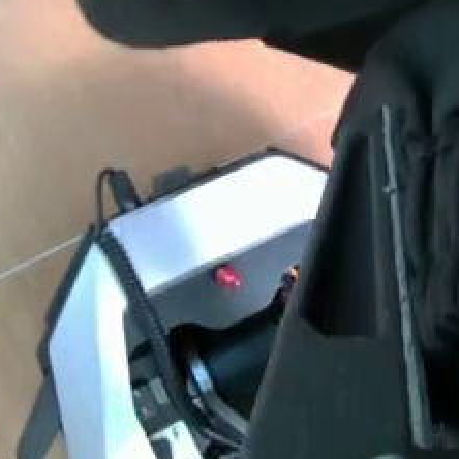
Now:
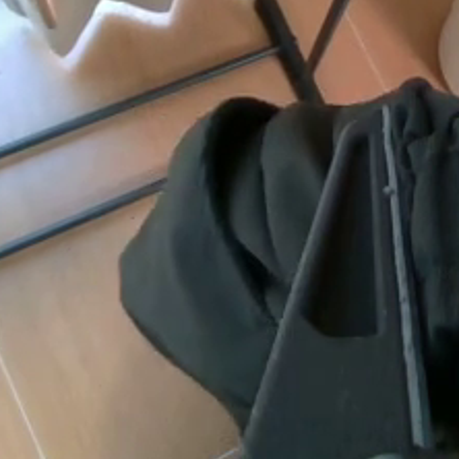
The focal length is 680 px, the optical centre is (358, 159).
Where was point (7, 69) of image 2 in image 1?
out of view
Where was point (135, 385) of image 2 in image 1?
out of view
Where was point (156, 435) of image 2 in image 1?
out of view
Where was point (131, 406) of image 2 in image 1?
out of view
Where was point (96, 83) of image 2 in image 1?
out of view
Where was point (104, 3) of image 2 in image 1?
out of view
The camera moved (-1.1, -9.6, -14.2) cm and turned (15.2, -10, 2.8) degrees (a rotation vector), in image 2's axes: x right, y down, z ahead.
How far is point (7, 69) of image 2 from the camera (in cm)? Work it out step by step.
Match in image 1: out of view, so can't triangulate
Estimated depth ≈ 122.7 cm
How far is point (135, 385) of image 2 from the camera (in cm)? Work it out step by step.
Match in image 1: out of view, so can't triangulate
Estimated depth ≈ 112.8 cm
